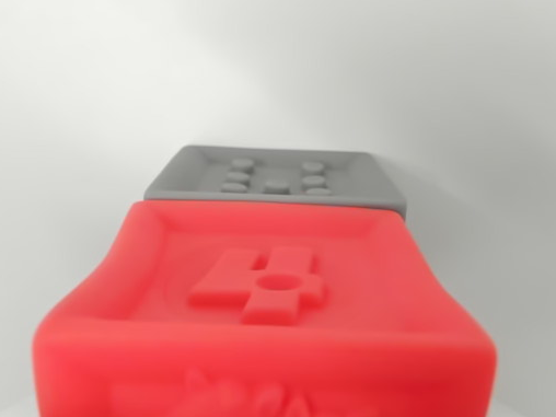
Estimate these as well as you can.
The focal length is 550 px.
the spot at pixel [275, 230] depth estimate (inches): 4.2
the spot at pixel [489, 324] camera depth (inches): 7.0
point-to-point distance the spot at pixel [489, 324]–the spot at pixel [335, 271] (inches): 4.2
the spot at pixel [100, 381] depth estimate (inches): 2.8
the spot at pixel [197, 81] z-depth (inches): 6.2
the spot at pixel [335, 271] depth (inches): 3.7
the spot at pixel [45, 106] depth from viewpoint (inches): 6.3
